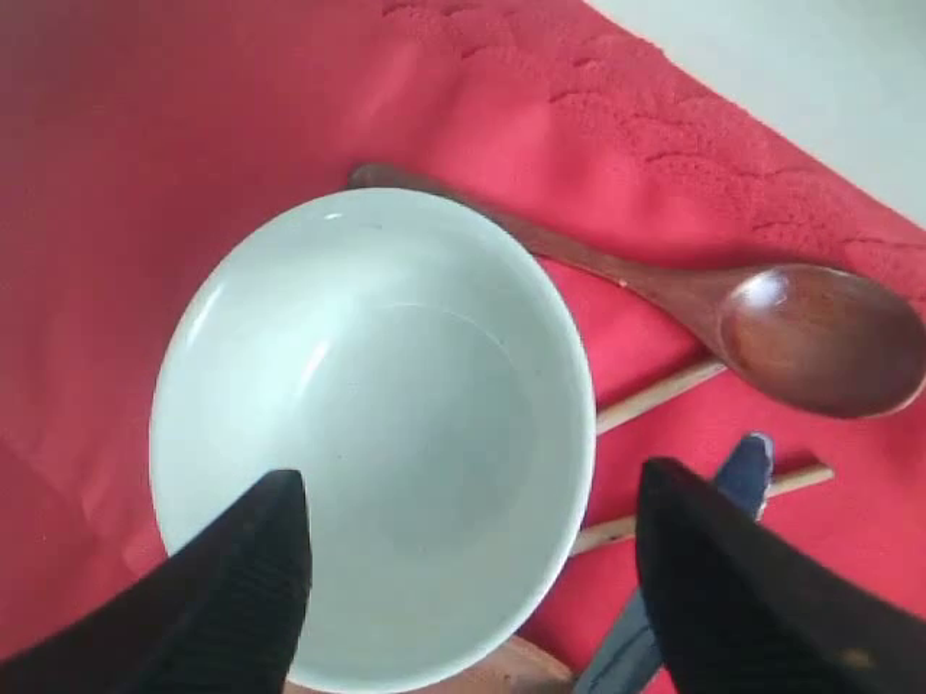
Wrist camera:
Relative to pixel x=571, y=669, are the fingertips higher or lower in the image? Higher
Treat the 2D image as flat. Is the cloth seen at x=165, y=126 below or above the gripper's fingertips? Above
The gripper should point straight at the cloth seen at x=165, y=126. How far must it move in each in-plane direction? Left 11.2 cm and up 4.7 cm
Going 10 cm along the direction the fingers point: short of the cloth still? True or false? True
